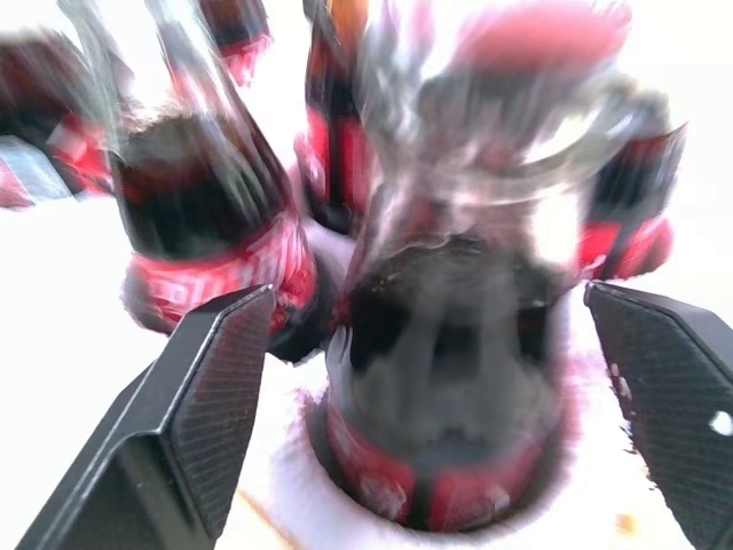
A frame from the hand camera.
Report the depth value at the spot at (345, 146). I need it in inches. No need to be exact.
7 in

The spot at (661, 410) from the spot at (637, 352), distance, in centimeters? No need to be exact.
1 cm

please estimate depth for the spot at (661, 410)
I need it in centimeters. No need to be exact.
7 cm

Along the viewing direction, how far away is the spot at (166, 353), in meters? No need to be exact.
0.07 m

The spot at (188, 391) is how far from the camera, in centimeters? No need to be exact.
6 cm

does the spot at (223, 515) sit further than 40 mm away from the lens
Yep

